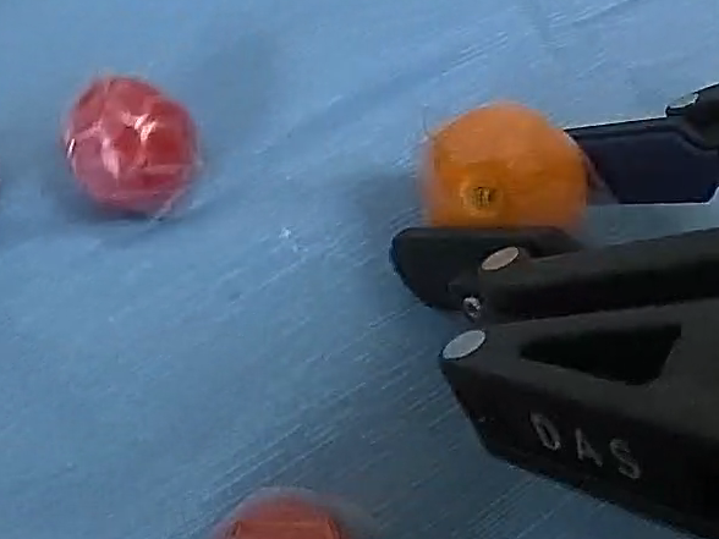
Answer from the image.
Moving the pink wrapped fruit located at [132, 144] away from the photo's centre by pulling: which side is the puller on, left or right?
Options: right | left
left
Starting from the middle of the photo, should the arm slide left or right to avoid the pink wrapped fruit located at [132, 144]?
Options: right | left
right
